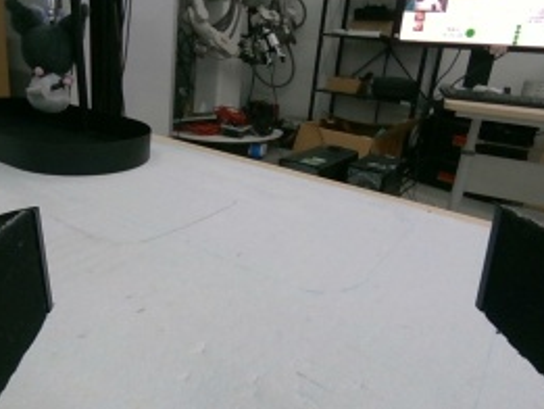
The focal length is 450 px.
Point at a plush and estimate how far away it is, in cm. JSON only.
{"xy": [46, 36], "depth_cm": 52.0}
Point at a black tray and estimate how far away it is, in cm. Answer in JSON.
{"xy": [84, 149], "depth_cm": 41.7}
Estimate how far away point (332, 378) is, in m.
0.192
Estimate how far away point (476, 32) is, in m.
1.480
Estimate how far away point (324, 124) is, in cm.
284.8
